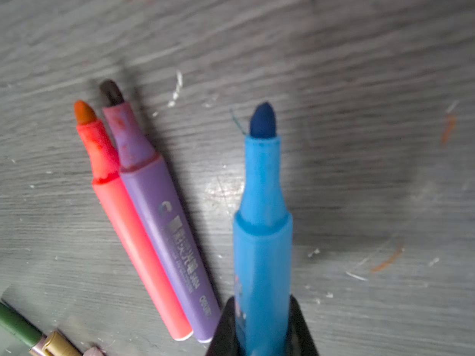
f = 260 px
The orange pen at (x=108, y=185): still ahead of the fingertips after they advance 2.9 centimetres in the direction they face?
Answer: no
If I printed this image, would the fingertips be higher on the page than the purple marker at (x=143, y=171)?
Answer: no
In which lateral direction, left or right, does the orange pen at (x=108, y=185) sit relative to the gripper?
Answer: left
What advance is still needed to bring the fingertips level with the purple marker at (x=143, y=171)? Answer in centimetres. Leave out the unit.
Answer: 1.4
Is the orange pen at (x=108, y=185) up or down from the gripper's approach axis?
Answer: up
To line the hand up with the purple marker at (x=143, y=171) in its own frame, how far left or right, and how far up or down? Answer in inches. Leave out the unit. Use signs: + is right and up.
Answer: (-1.5, 1.9)
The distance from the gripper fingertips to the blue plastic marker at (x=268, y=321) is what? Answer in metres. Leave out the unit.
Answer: 0.030
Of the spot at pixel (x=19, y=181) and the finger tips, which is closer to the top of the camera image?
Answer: the spot at pixel (x=19, y=181)
